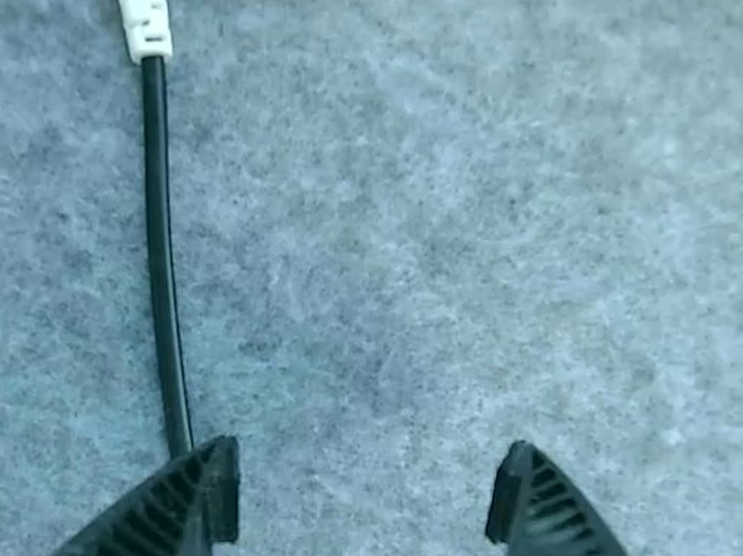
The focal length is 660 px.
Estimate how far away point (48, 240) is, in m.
0.152
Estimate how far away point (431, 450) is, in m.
0.150
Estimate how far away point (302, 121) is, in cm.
15.7
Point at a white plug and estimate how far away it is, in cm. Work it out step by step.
Position in the image: (146, 22)
Opposite edges: (123, 24), (168, 19)
Size in pixels = sqrt((168 - 123)^2 + (24 - 19)^2) = 45 px
True size: about 1.1 cm
Distance from the camera = focal length * true size / size in pixels = 660 * 1.1 / 45 = 16.1 cm
